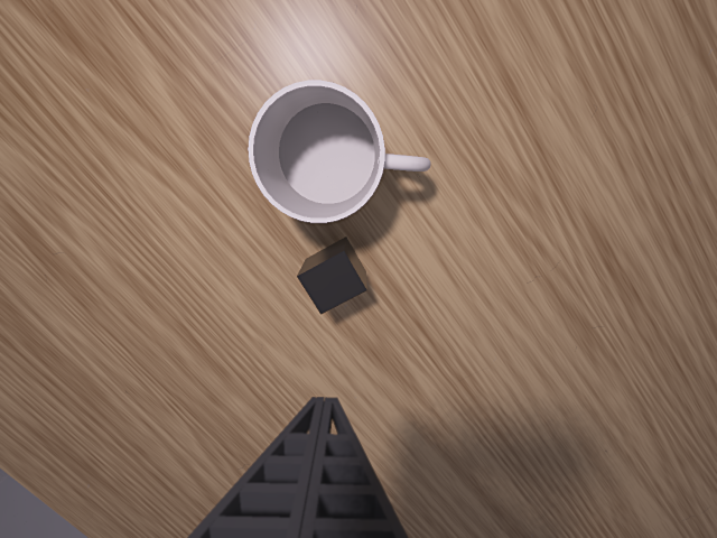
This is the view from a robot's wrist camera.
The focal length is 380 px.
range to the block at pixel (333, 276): 0.297 m
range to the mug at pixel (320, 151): 0.319 m
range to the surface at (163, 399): 0.394 m
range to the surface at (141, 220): 0.340 m
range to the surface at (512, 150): 0.322 m
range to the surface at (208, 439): 0.409 m
